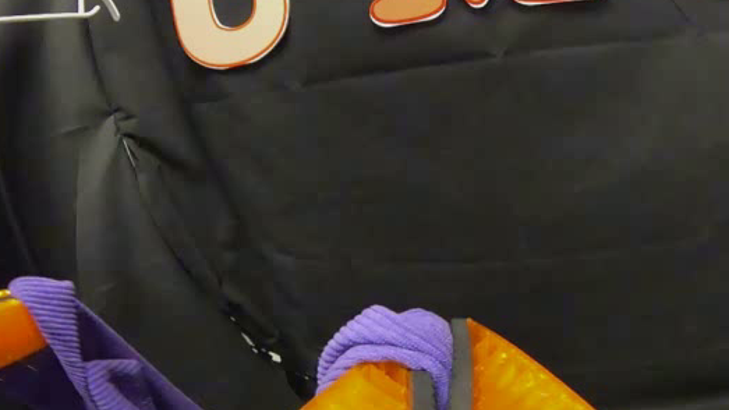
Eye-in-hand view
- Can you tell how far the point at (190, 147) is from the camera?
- 0.903 metres
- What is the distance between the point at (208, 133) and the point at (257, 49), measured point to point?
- 0.243 metres
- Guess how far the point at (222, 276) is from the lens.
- 1.041 metres
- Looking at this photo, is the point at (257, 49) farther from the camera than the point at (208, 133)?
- no
